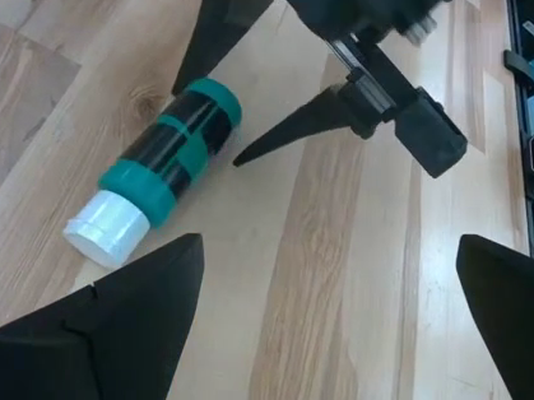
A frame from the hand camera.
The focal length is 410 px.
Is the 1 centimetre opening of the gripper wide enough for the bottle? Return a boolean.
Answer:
False
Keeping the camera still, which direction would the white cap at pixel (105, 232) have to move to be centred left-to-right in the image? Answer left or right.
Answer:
Right
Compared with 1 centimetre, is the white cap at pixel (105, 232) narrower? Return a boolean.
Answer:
False
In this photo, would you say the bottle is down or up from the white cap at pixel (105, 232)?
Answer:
Up
